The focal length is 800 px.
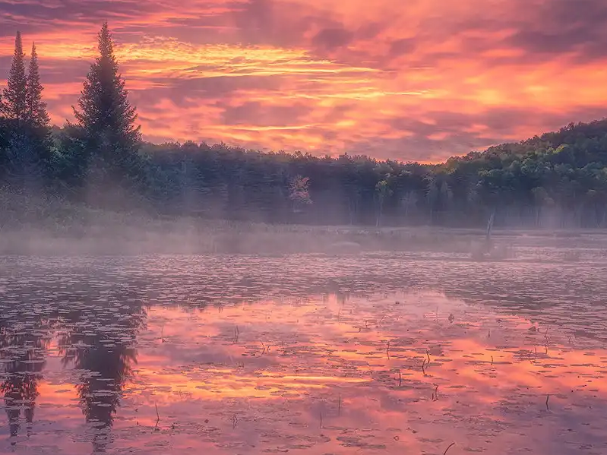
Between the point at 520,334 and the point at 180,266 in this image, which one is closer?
the point at 520,334

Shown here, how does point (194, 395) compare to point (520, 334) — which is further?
point (520, 334)

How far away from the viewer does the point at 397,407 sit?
11326mm

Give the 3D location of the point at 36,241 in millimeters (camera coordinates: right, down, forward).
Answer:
(-17757, 952, 52534)

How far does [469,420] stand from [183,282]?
20.6 metres

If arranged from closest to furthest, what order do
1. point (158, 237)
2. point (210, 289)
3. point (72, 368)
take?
point (72, 368) → point (210, 289) → point (158, 237)

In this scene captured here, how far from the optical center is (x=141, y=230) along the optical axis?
206ft

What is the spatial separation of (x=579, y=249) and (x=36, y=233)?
136 ft

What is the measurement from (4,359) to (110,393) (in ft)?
11.6

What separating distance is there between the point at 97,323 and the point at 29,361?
4.83m

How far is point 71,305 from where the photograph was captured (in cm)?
2259

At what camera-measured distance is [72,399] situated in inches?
452

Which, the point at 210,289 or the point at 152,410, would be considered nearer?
the point at 152,410

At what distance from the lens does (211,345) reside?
16309 mm

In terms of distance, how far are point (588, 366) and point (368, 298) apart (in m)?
11.2

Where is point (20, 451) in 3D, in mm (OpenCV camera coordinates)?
(-3200, 2531, 8997)

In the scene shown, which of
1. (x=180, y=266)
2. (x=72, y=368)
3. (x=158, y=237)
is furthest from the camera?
(x=158, y=237)

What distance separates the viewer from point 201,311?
21812mm

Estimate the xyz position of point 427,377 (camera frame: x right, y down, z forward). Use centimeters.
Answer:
(205, 249, 1345)

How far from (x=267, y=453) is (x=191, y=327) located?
9.88 metres

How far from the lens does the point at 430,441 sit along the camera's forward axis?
971 cm

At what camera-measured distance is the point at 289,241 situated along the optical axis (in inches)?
2474

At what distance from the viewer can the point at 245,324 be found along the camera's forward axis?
63.4 ft
